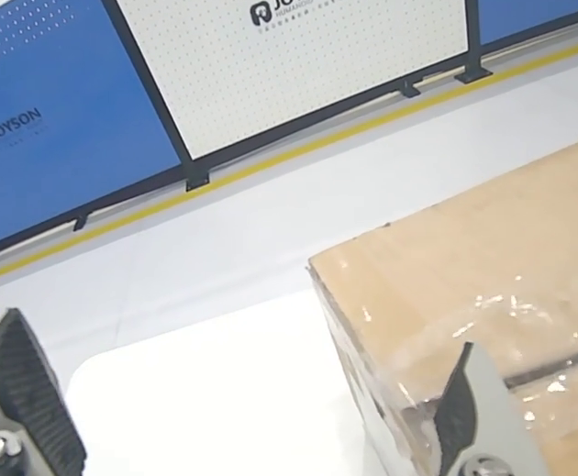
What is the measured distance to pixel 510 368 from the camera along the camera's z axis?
147 millimetres

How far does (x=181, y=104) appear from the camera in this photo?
7.591ft

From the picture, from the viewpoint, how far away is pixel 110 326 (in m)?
1.655

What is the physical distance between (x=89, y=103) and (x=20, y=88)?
31.7 cm

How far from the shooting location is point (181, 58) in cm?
220.9

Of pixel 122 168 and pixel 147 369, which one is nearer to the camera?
pixel 147 369

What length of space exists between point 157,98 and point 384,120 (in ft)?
3.731

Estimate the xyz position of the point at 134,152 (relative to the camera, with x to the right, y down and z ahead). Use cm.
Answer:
(-81.9, -45.6, 237.2)

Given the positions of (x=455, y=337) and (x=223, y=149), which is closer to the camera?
(x=455, y=337)

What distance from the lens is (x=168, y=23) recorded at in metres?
2.125

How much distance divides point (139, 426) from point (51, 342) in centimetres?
156.4

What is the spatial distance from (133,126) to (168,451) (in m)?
2.207

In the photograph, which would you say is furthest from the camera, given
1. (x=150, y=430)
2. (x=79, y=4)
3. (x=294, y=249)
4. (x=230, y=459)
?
(x=79, y=4)

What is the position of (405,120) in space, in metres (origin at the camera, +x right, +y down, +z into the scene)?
(0.552, -0.554, 2.322)

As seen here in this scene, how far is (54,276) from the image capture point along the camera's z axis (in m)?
2.148

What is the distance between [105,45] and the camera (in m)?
2.096

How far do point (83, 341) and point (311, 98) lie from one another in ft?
5.394

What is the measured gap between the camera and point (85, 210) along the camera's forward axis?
2.461 m

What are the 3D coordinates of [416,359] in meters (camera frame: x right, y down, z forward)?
(0.047, 0.044, 0.159)

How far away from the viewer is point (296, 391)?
36.5 cm

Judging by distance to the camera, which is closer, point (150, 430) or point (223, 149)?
point (150, 430)

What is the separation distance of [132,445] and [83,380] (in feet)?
0.435

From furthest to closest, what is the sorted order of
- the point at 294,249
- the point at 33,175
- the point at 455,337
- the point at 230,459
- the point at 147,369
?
the point at 33,175 → the point at 294,249 → the point at 147,369 → the point at 230,459 → the point at 455,337
